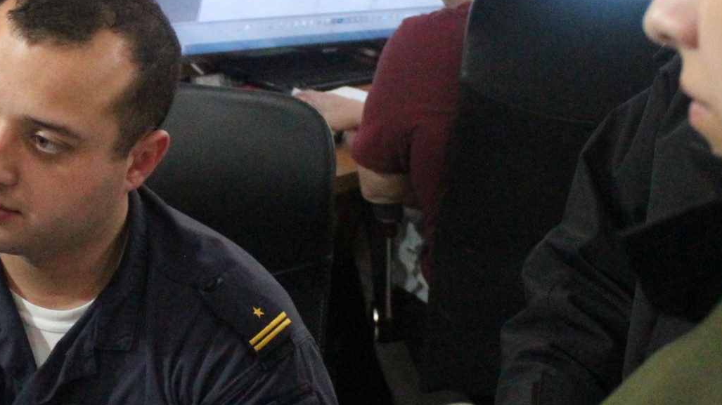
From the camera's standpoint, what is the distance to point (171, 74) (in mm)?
1670

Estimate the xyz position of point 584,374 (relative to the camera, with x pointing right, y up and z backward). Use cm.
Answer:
(20, -16, -138)

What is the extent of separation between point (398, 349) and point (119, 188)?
1.50 m

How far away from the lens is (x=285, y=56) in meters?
3.68

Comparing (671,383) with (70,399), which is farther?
(70,399)

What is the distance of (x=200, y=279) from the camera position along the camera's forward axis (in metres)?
1.59

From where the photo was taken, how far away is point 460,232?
2.57m

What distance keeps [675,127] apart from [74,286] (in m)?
0.67

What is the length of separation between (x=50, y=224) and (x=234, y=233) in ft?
1.67

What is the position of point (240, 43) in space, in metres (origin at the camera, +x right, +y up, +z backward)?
(-0.28, 0.37, -3.45)

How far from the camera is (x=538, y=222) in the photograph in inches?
98.4

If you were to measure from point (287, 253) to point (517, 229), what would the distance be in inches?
24.7

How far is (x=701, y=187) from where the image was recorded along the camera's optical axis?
115cm

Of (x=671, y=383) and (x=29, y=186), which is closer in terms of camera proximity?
(x=671, y=383)

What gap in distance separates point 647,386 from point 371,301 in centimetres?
253

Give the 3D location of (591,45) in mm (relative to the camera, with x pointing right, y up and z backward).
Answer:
(358, 246, -2369)

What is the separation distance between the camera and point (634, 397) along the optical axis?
2.30ft

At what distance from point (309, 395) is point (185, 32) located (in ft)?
6.26

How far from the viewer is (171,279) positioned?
5.19 feet

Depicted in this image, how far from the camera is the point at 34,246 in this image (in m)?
1.51
